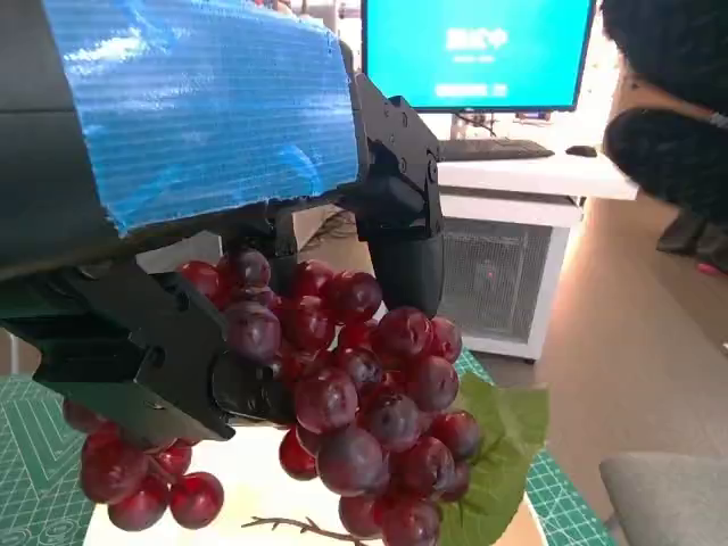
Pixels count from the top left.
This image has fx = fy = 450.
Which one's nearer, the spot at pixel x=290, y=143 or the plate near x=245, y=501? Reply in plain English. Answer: The spot at pixel x=290, y=143 sits closer.
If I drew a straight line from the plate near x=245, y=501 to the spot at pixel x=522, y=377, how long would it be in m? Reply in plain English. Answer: They're about 1.56 metres apart.
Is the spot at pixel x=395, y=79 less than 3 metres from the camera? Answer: Yes
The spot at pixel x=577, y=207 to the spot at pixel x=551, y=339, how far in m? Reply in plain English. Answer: Somewhere around 0.93 metres.
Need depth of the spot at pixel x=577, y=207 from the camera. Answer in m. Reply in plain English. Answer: It's about 1.16 metres away.
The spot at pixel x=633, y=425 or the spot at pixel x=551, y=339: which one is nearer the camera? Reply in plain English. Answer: The spot at pixel x=633, y=425, I think.
